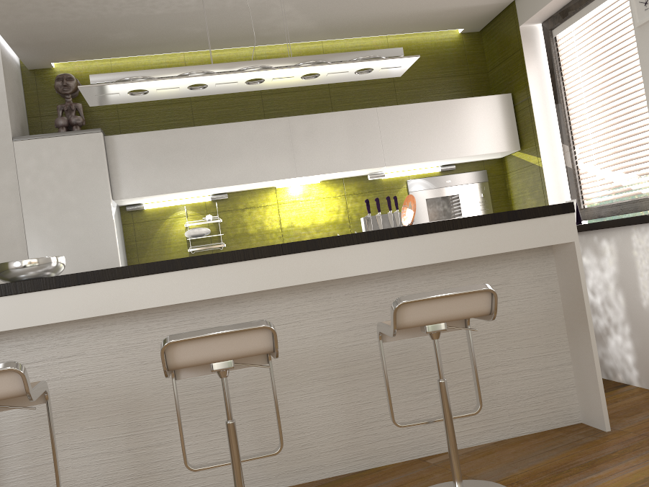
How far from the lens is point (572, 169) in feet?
14.6

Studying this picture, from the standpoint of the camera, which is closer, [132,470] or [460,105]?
[132,470]

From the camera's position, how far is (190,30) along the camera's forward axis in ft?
13.8

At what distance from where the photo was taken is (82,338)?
2.89m

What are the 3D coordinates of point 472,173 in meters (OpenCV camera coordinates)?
(1.16, -0.55, 5.02)

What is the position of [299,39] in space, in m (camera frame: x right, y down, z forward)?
(-0.18, -1.50, 4.67)

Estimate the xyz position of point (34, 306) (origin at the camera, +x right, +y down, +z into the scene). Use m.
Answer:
(-1.22, 0.26, 2.67)

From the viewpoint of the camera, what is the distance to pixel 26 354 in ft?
9.32

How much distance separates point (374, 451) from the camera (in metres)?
3.12

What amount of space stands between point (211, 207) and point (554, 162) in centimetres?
248

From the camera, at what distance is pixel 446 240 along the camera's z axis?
304 centimetres

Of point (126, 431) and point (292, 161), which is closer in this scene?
point (126, 431)

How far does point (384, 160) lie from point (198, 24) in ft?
5.10

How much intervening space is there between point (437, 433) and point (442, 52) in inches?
122

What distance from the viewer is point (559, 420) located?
3.31 metres

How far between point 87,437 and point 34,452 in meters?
0.23

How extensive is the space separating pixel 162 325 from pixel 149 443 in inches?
21.2

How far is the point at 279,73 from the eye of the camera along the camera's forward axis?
125 inches

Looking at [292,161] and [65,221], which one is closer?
[65,221]

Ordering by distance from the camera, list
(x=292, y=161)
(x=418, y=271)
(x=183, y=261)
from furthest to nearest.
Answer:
(x=292, y=161) → (x=418, y=271) → (x=183, y=261)

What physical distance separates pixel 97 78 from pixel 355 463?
2233mm

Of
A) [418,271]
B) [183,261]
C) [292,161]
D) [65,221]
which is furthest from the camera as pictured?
[292,161]

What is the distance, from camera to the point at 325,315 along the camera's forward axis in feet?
10.2
